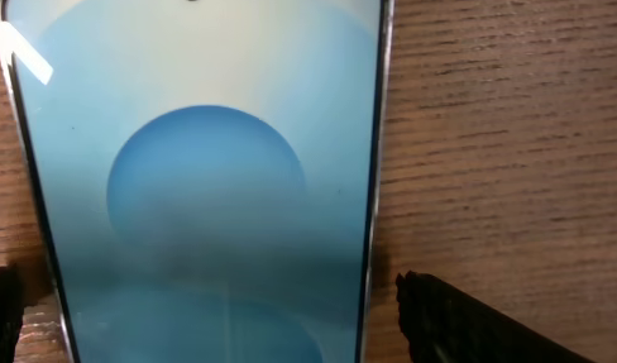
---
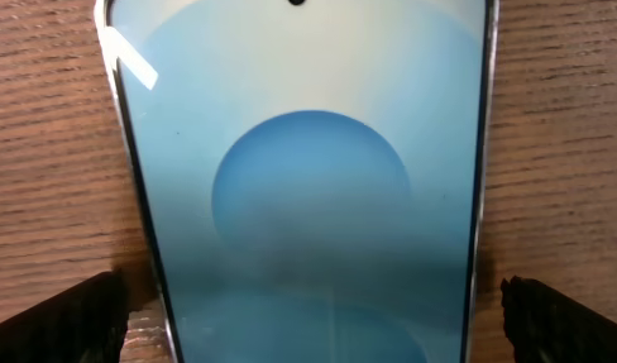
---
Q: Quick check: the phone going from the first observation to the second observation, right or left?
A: Right
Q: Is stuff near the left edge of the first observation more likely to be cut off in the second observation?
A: No
